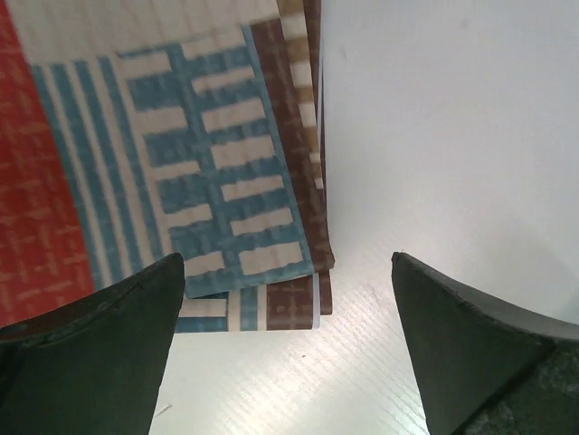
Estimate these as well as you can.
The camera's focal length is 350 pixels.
The real-world distance between the spot at pixel (525, 220) and the spot at pixel (83, 191) is approximately 24.9 centimeters.
The vector from the spot at pixel (182, 51) to the spot at pixel (96, 75) has a length of 4.5 centimeters.
The camera sees the spot at pixel (189, 15) at a depth of 18.0 centimeters.
Between the spot at pixel (525, 220) and the spot at pixel (96, 75), the one that comes first in depth is the spot at pixel (96, 75).
The vector from the spot at pixel (189, 15) to the spot at pixel (235, 163) has a length of 7.9 centimeters.
Seen from the camera, the spot at pixel (507, 51) lies at a depth of 19.9 centimeters.
From the lens, the spot at pixel (235, 163) is about 18.8 centimeters away.
